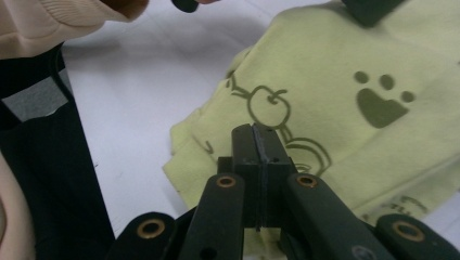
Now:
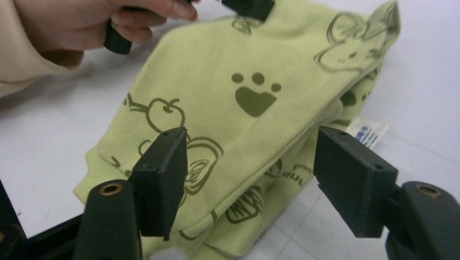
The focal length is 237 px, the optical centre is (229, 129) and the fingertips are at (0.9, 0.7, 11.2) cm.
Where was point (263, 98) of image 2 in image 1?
[389, 106]
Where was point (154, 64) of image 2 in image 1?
[265, 46]
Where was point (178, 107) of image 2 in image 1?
[285, 100]
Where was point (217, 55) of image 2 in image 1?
[340, 49]
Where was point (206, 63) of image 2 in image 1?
[326, 55]
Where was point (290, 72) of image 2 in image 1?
[431, 79]
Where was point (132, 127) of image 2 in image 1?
[231, 113]
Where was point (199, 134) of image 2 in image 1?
[304, 135]
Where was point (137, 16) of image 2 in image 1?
out of view
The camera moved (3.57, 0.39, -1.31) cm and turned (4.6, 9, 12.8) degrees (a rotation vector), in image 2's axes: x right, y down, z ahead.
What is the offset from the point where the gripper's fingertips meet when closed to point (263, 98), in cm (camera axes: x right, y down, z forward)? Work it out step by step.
Same point in image 1: (389, 106)
Lens distortion: small
With the camera's turn undone = (389, 106) rotated by (-4.6, -9, -12.8) degrees = (333, 98)
Disparity in x = 333 - 263 = 70 px
Pixels from centre = 333 - 229 = 104 px
Depth = (focal length * move right - pixels from centre * move ahead) / disparity = (237 * 3.57 - 104 * (-1.31)) / 70 = (846.09 - (-136.24)) / 70 = 982.33 / 70 = 14.0 cm
Right of the camera = (x - centre x) * depth / focal length = (263 - 229) * 14.0 / 237 = 2.0 cm
Down from the camera = (y - centre y) * depth / focal length = (98 - 129) * 14.0 / 237 = -1.8 cm
From the fingertips = (right, down, depth) - fingertips = (2.0, -1.8, 14.0) - (0.9, 0.7, 11.2) = (1.1, -2.5, 2.8) cm
If I closed now, would that point be between the fingertips? no
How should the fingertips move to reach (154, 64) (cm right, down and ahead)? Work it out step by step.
Same point in image 1: (265, 46)
Lens distortion: small
With the camera's turn undone = (265, 46) rotated by (-4.6, -9, -12.8) degrees = (211, 65)
Disparity in x = 211 - 154 = 57 px
Pixels from centre = 211 - 229 = -18 px
Depth = (focal length * move right - pixels from centre * move ahead) / disparity = (237 * 3.57 - (-18) * (-1.31)) / 57 = (846.09 - 23.58) / 57 = 822.51 / 57 = 14.4 cm
Right of the camera = (x - centre x) * depth / focal length = (154 - 229) * 14.4 / 237 = -4.6 cm
Down from the camera = (y - centre y) * depth / focal length = (64 - 129) * 14.4 / 237 = -3.9 cm
From the fingertips = (right, down, depth) - fingertips = (-4.6, -3.9, 14.4) - (0.9, 0.7, 11.2) = (-5.5, -4.6, 3.2) cm
If I closed now, would that point be between the fingertips? no
